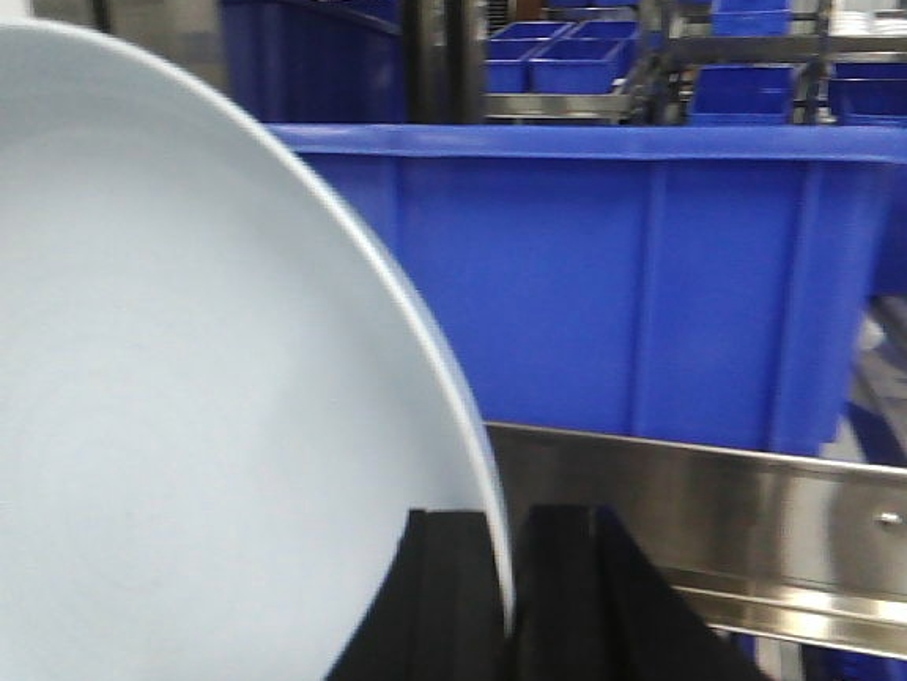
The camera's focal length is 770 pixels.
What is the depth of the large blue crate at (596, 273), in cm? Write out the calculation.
Actual span: about 14.7 cm
Opposite edges: (596, 128), (596, 429)
Apparent span = 429 - 128 = 301 px
Depth = focal length * actual span / apparent span = 770 * 14.7 / 301 = 37.6 cm
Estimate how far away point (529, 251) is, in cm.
36.9
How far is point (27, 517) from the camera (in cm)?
15.9
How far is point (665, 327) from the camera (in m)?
0.369
